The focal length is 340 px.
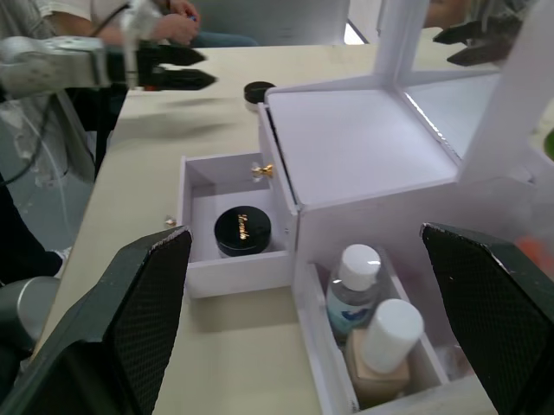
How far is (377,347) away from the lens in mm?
184

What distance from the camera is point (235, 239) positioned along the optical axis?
302mm

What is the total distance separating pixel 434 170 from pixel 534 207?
0.271 feet

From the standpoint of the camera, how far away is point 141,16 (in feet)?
1.383

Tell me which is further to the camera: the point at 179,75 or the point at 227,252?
the point at 179,75

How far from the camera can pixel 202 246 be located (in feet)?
1.093

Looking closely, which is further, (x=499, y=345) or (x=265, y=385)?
(x=265, y=385)

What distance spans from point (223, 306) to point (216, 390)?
0.230 feet

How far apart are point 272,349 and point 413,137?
21.1cm

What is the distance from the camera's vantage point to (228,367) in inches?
10.56

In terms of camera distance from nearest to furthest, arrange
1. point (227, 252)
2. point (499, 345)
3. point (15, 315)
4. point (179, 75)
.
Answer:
point (499, 345)
point (227, 252)
point (15, 315)
point (179, 75)

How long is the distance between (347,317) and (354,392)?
0.148ft

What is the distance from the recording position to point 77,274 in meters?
0.326

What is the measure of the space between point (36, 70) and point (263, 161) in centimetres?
30.9

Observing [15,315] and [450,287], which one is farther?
[15,315]

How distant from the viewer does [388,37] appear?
12.22 inches

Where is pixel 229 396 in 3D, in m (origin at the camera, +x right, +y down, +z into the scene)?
(-0.038, 0.144, 0.253)

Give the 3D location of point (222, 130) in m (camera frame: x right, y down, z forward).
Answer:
(-0.083, -0.108, 0.491)

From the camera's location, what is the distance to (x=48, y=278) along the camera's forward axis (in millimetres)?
448

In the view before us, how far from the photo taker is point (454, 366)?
0.833ft

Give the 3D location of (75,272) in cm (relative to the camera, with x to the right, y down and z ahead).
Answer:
(-20.0, 6.6, 32.7)

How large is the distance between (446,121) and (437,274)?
0.242 meters

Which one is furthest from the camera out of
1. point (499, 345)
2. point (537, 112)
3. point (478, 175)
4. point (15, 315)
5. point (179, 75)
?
point (179, 75)
